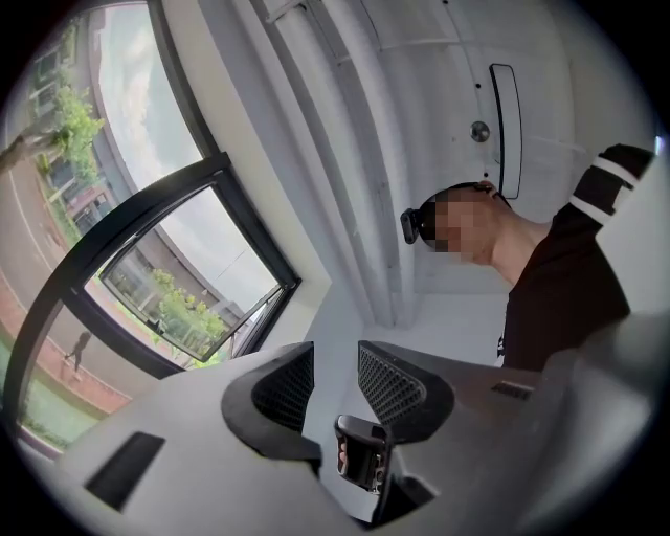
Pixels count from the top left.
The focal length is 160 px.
Quick one: depth of the open sash? [mm] Roughly is fine. Format: JSON
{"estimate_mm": 716}
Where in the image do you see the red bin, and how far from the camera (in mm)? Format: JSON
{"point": null, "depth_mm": null}
